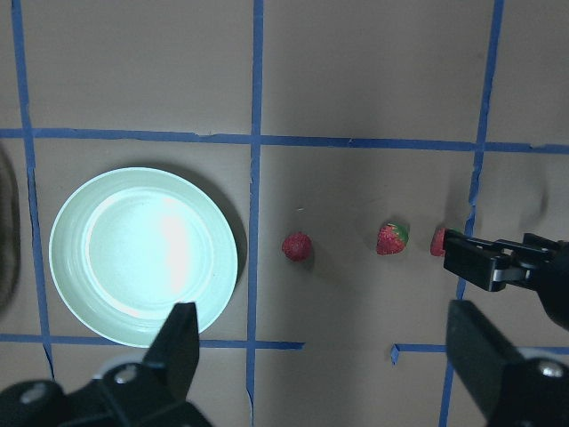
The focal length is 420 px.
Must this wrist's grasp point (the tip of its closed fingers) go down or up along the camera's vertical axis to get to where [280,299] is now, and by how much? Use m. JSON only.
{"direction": "down", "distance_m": 0.061}

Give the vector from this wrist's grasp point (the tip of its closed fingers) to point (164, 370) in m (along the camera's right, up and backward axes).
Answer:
(-0.045, -0.003, 0.049)

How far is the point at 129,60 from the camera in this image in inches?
16.40

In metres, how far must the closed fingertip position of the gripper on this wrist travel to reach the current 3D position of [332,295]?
0.321

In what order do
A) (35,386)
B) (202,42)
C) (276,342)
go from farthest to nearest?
(276,342) → (202,42) → (35,386)

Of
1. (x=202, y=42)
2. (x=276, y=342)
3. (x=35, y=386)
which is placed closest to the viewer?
(x=35, y=386)

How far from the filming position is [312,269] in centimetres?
46.6

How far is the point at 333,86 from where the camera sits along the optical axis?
0.425 meters

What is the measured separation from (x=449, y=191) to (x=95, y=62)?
1.281 ft

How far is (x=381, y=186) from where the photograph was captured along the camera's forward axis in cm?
44.7

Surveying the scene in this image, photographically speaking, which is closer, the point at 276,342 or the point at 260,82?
the point at 260,82

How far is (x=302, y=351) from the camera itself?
19.19 inches

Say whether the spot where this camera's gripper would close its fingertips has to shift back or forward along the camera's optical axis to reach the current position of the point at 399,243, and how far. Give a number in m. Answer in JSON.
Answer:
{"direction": "forward", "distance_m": 0.271}

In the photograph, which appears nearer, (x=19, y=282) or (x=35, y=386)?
(x=35, y=386)

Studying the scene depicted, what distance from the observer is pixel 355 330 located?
0.483 m

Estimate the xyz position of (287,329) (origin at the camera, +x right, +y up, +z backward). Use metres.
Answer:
(-0.005, -0.136, -0.481)

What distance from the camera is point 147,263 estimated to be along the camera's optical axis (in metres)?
0.456

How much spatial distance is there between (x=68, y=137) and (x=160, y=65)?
4.83 inches

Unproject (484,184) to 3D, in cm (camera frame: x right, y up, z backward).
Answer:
(20.9, 2.9, -44.8)

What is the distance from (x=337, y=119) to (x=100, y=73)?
0.805 ft

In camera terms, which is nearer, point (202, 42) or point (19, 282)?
point (202, 42)

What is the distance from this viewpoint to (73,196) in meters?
0.417

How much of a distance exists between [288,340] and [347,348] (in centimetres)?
7.0

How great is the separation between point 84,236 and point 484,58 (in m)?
0.454

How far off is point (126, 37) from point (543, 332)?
1.845 feet

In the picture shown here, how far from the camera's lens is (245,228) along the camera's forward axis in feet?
1.492

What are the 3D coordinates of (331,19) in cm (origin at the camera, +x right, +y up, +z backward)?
(3.9, 19.1, -41.1)
